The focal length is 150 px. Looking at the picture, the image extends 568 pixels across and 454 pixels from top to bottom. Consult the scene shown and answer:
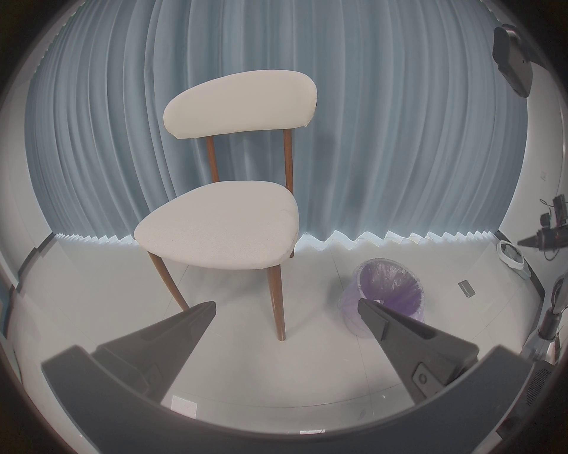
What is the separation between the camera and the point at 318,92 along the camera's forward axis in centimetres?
47.0

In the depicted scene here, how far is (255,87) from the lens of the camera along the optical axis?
31.7 centimetres

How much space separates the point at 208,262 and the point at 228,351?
436 mm

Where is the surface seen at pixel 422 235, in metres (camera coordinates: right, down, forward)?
(0.963, 0.057, 0.837)

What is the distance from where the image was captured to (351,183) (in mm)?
724

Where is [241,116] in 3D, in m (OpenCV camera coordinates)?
(-0.125, -0.326, 0.380)

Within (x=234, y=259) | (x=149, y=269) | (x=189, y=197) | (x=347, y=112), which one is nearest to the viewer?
(x=234, y=259)

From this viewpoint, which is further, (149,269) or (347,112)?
(149,269)

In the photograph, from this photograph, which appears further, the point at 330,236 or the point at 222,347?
the point at 330,236

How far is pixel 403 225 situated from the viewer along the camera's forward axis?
0.815 m

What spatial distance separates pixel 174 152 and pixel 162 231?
478 millimetres

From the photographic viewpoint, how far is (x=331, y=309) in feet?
1.860

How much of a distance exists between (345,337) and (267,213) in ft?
1.739

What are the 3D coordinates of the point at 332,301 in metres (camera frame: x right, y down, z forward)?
(0.203, 0.315, 0.591)

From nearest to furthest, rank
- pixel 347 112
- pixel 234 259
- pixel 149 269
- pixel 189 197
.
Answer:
pixel 234 259 < pixel 189 197 < pixel 347 112 < pixel 149 269

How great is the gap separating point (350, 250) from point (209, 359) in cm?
83.9

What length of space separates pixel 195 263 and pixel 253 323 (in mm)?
425

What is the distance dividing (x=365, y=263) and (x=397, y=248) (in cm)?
56.4

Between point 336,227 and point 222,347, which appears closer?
point 222,347

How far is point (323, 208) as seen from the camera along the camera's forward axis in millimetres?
734

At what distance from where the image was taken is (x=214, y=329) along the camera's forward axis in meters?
0.487

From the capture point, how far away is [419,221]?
0.787m

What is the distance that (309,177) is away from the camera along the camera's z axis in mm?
713
